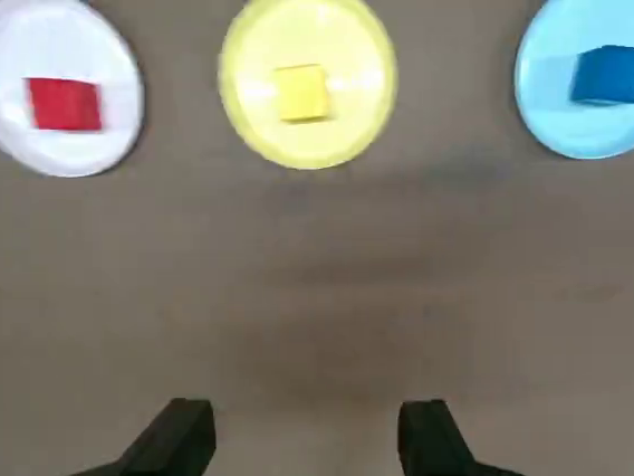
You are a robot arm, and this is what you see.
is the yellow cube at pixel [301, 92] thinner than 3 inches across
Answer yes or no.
yes
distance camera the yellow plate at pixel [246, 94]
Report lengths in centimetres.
47.3 centimetres
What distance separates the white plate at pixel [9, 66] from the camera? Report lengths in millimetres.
465 millimetres
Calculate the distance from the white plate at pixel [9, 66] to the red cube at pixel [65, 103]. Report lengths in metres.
0.095 metres
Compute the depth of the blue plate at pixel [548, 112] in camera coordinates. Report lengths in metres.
0.480 metres
